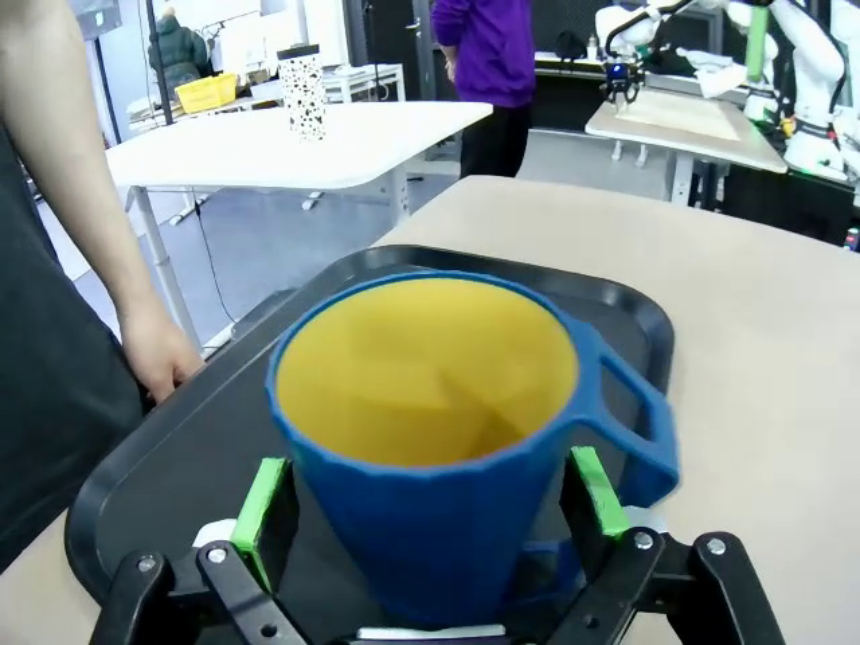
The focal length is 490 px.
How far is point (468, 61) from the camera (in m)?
1.644
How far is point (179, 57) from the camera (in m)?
3.648
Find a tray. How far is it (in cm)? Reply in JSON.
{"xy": [180, 476], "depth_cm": 23.5}
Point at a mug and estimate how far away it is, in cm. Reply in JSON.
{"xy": [432, 393], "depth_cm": 15.8}
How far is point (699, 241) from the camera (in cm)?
42.3
